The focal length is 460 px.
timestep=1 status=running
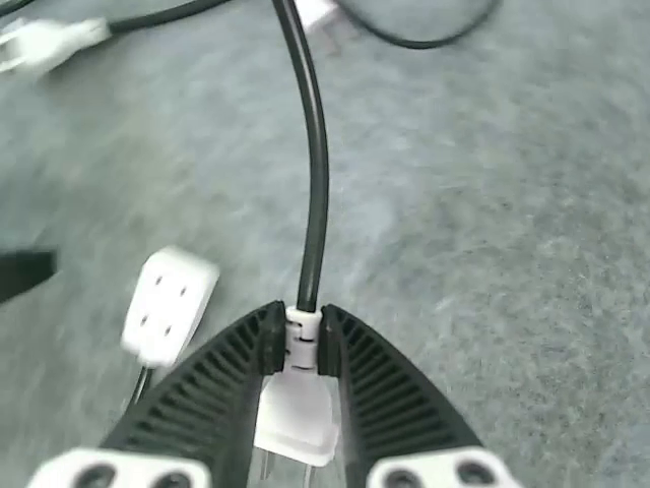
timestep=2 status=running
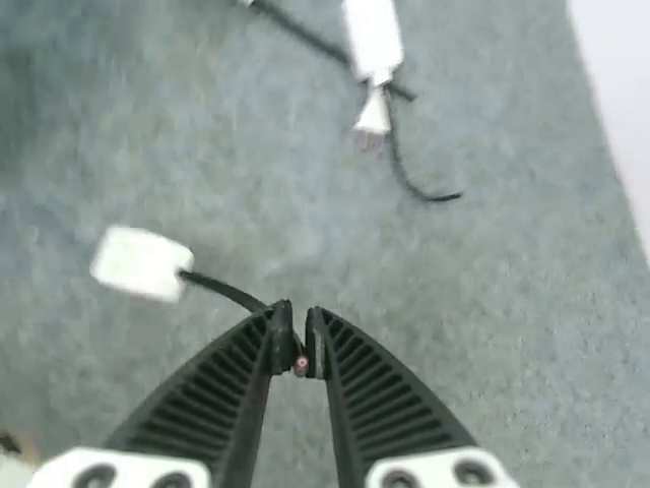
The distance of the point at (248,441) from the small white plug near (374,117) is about 28 centimeters.
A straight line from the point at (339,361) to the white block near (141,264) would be 20 centimeters long.
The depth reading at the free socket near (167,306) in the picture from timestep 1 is 21 centimeters.
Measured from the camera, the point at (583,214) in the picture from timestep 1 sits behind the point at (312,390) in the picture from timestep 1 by 12 centimeters.
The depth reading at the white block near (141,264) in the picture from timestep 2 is 27 centimeters.
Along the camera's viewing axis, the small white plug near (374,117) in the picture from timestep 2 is 33 centimeters out.
